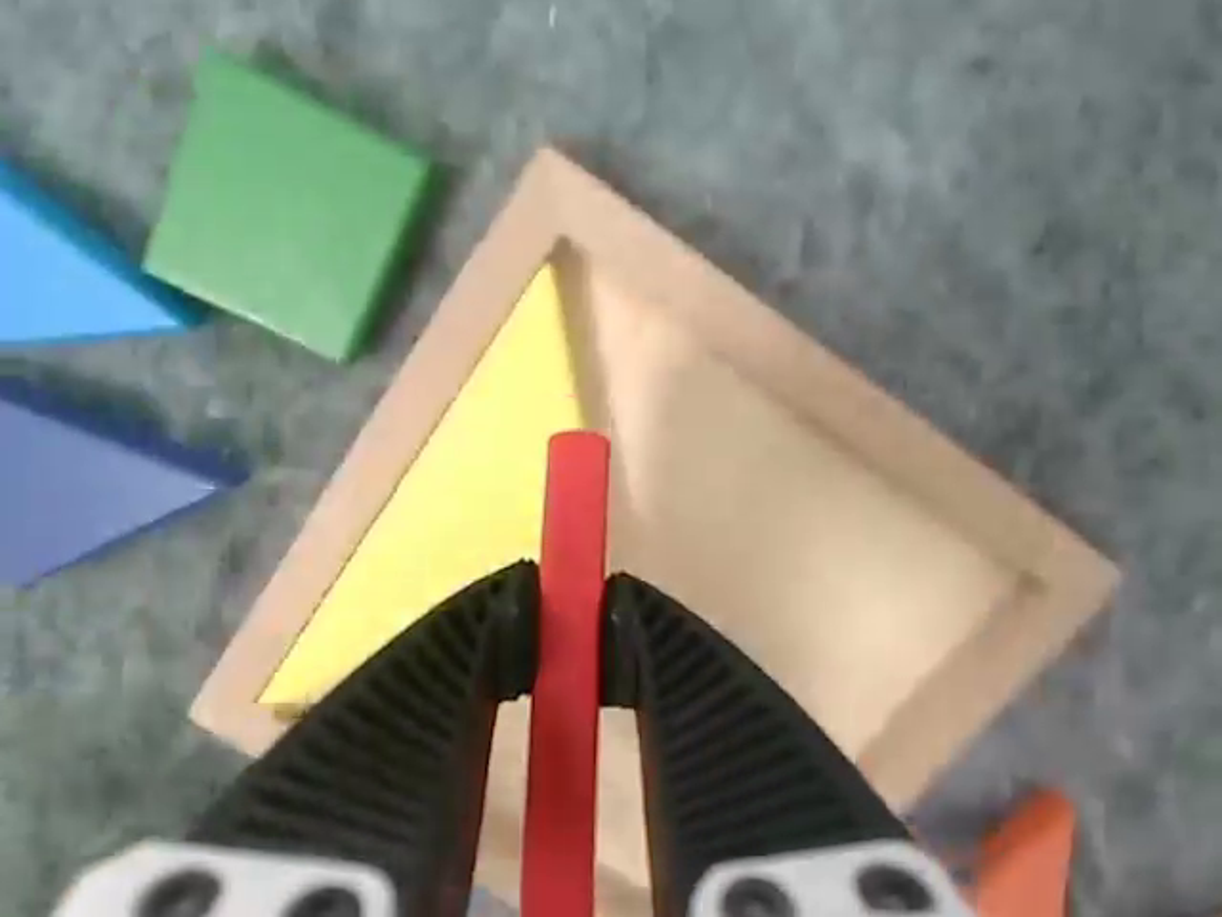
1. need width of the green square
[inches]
1.4 inches.
